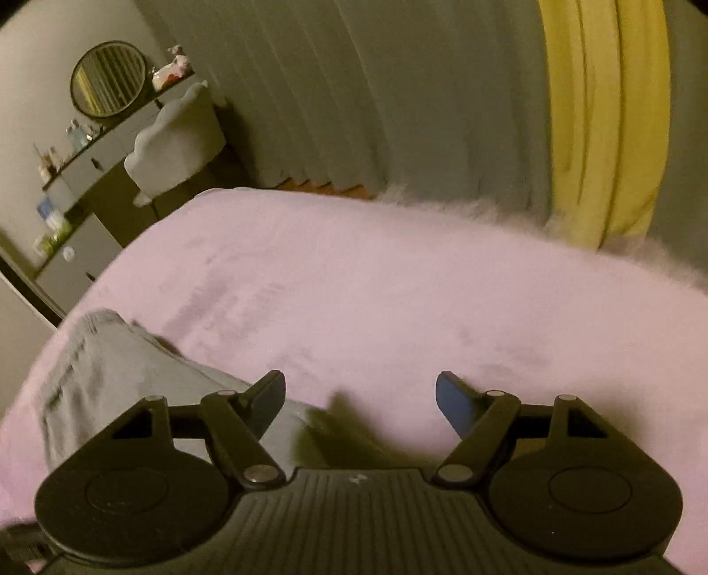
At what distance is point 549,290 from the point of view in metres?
0.229

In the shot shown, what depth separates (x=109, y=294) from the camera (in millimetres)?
481

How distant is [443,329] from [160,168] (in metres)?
1.386

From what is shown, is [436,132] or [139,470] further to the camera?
[436,132]

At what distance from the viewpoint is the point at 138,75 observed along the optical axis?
126.4 centimetres

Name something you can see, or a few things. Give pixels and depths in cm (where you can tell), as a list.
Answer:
- blanket [398, 288]: 29.1 cm
- pants [111, 367]

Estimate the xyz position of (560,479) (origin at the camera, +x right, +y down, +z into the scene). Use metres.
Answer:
(0.041, 0.035, 0.048)

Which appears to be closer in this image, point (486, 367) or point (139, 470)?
point (139, 470)

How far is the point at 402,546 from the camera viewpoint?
0.040 metres

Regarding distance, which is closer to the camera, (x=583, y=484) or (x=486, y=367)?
(x=583, y=484)

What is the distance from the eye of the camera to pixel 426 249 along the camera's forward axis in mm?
313

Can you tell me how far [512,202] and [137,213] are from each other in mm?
1602

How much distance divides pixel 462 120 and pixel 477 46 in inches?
9.68

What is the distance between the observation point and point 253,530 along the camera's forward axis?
4.1 centimetres

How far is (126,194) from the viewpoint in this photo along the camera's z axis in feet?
4.012

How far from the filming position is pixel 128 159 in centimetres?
105.2

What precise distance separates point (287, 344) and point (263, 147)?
4.754ft

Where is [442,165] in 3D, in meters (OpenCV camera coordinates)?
(0.292, -0.440, 1.002)
